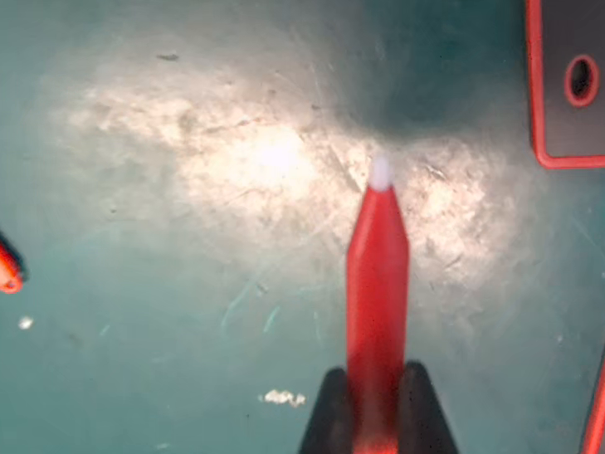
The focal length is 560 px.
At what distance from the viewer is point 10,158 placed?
15.8 centimetres

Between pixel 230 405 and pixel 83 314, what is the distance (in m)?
0.05

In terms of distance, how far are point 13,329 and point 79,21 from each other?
0.09m

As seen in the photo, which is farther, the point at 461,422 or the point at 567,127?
the point at 461,422

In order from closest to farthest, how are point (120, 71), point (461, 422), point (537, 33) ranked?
1. point (537, 33)
2. point (120, 71)
3. point (461, 422)

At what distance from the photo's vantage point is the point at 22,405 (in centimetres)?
19.9

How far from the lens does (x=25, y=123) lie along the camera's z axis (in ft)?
0.50

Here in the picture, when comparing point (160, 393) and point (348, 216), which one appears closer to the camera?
point (348, 216)

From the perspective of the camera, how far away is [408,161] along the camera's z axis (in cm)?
13.8

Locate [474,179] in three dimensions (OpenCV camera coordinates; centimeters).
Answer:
(4.3, -1.1, 13.7)

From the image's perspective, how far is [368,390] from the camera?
0.322 ft

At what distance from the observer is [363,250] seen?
90 mm

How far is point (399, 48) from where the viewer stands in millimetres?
125

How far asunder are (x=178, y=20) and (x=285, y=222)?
0.182ft

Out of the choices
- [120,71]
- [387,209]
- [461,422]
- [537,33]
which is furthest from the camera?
[461,422]

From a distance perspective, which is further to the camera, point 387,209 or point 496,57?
point 496,57

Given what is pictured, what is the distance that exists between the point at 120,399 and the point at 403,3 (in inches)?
5.51

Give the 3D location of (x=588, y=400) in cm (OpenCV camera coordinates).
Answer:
(8.1, 4.4, 16.2)

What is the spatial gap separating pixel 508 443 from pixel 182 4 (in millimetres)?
146

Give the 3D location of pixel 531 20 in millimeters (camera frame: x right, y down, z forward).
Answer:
(52, -43, 115)

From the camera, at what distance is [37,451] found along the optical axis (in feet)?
0.68

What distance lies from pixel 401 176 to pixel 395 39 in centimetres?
3.3

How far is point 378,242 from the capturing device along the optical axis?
0.09 meters
